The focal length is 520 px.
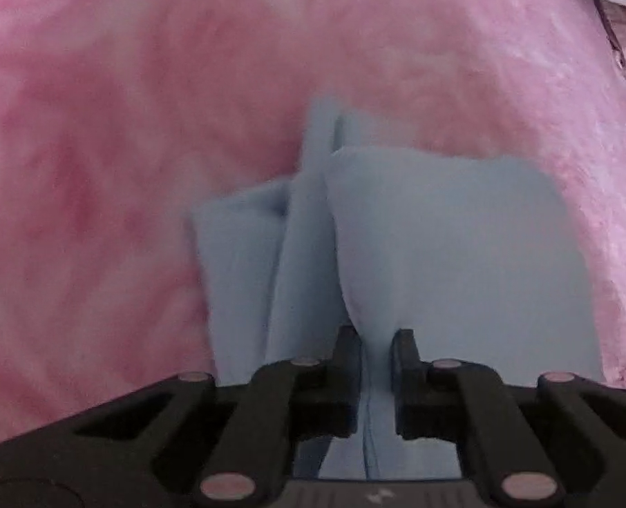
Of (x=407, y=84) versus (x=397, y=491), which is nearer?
(x=397, y=491)

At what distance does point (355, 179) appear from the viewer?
0.187 metres

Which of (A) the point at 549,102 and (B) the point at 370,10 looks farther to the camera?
(A) the point at 549,102

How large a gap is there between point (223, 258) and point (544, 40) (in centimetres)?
53.7

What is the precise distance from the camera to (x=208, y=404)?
0.093m

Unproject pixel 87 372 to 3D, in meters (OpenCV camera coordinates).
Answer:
(-0.071, 0.037, 0.150)

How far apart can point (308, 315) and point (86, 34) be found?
0.144 meters

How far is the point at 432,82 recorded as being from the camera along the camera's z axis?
351 mm

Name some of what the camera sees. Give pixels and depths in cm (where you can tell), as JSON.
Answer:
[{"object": "pink rose blanket", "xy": [79, 52], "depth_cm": 18.3}, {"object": "light blue garment", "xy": [446, 252]}]

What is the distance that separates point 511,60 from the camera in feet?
1.510

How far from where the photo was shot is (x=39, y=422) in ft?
0.442

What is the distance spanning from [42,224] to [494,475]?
0.152m

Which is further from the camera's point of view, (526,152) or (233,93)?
(526,152)

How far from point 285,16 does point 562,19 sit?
21.51 inches

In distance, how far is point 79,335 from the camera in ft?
0.500

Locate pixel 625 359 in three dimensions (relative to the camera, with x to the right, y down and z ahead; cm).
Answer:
(26.3, 9.5, 38.0)

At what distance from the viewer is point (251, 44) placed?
0.248 metres

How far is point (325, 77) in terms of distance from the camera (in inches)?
10.94
